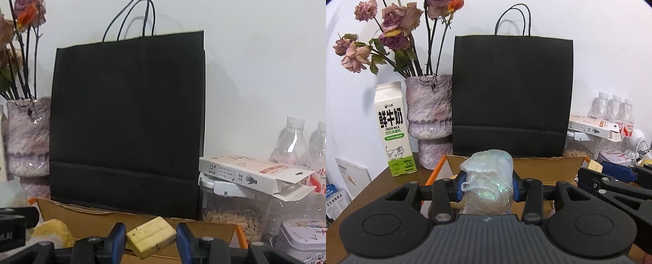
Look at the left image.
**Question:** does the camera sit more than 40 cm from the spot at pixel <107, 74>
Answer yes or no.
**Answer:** No

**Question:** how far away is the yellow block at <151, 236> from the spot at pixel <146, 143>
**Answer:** About 19.2 cm.

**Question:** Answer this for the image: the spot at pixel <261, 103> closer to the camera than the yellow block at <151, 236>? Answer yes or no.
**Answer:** No

